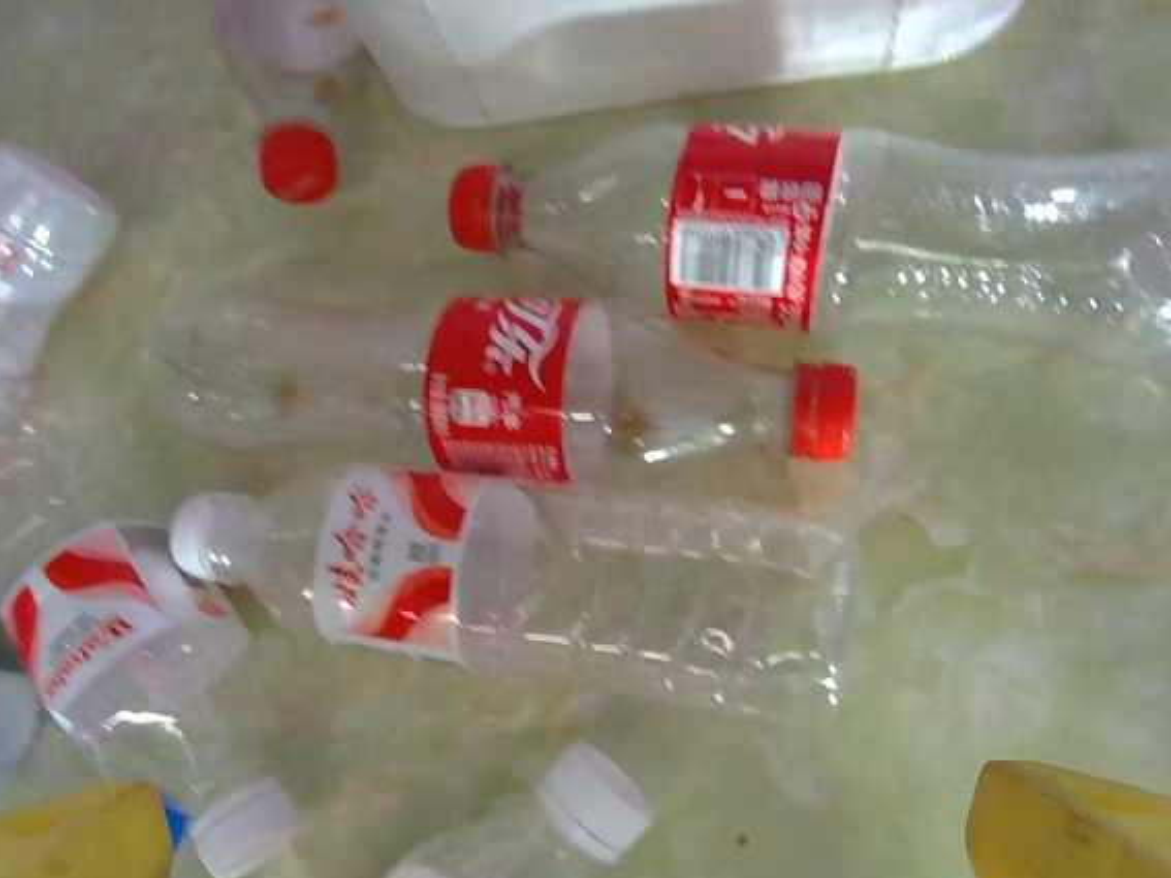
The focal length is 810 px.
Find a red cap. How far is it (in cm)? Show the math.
Position in the image: (827, 387)
Edges: (822, 460), (828, 365)
Apparent span = √((828 - 822)² + (460 - 365)²) = 95 px
Real span ≈ 2.8 cm
Distance from the camera = focal length · real span / apparent span = 810 · 2.8 / 95 = 23.9 cm
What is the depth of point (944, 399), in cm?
26.6
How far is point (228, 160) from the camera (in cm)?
37.0
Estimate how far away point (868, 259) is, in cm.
24.0
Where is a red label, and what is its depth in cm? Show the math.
Position in the image: (748, 201)
Edges: (739, 321), (760, 128)
Apparent span = √((760 - 739)² + (321 - 128)²) = 194 px
Real span ≈ 5.7 cm
Distance from the camera = focal length · real span / apparent span = 810 · 5.7 / 194 = 23.8 cm
